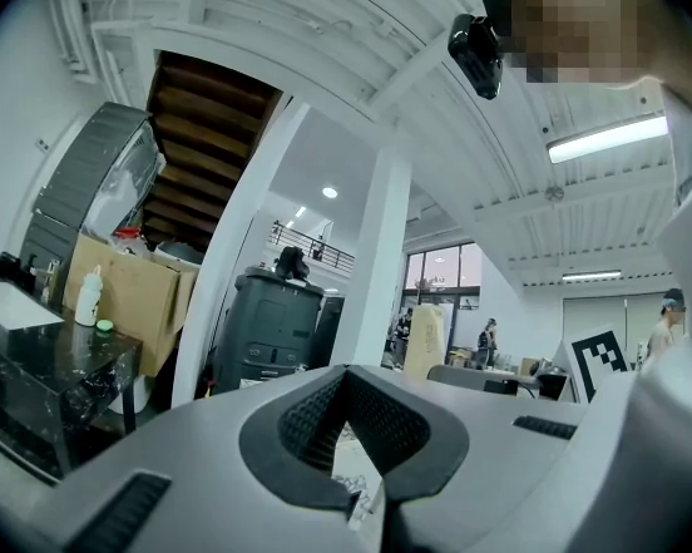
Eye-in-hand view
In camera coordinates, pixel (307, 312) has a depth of 122 cm.
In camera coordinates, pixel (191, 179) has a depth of 163 cm.
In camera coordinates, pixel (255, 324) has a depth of 102 cm.
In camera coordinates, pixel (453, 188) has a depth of 195 cm.
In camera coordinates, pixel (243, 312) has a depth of 102 cm.
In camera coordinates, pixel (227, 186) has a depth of 186 cm.
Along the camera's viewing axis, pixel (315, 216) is 756 cm out.
